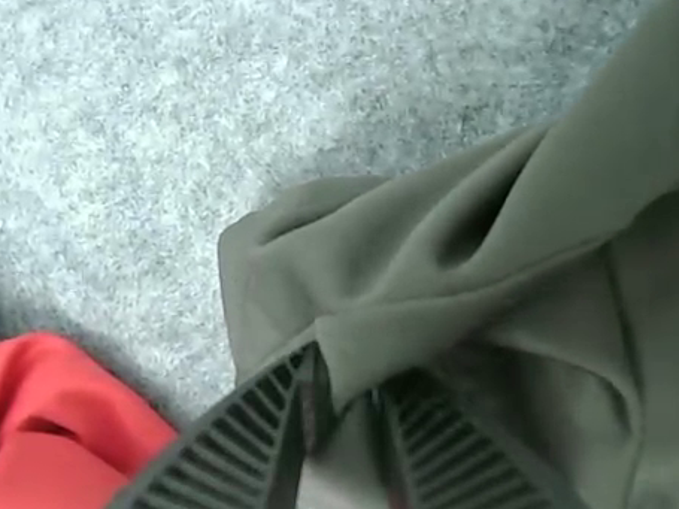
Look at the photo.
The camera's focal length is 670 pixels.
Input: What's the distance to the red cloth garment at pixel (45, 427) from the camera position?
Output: Roughly 19 cm.
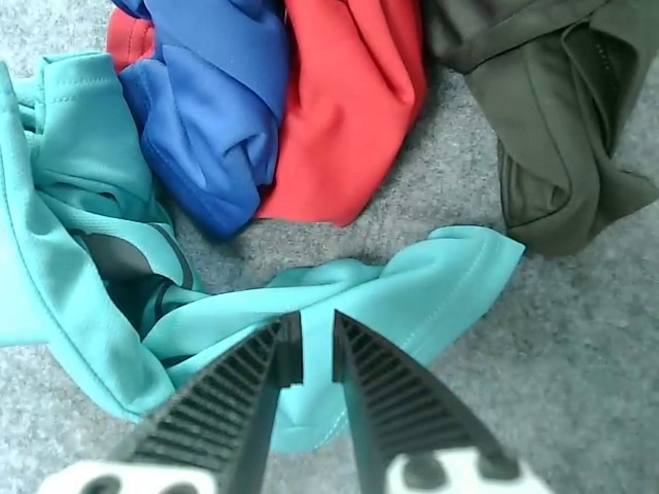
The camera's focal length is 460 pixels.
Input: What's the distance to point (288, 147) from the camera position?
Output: Roughly 18 cm.
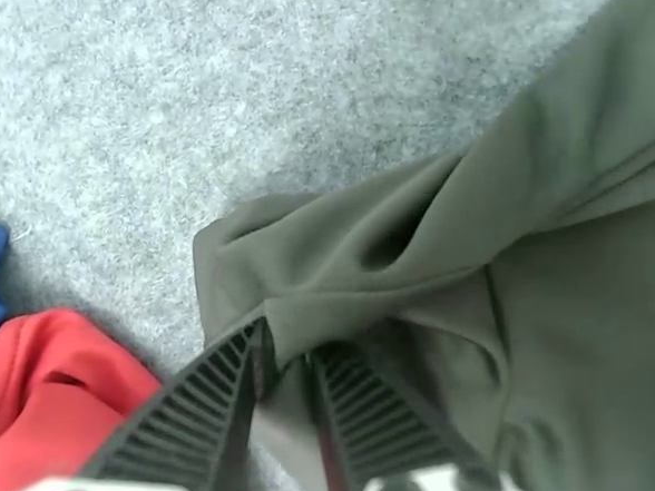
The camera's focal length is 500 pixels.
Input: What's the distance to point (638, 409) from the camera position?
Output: Roughly 16 cm.
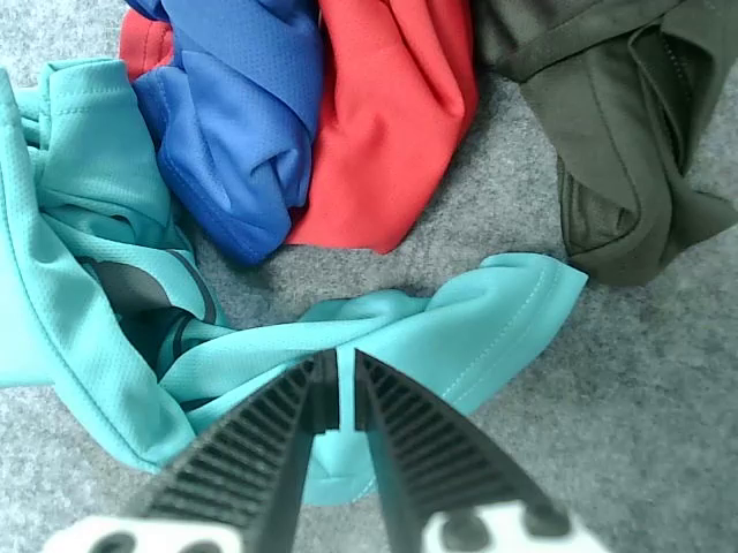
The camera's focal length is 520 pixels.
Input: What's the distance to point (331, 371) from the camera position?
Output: Roughly 13 cm.
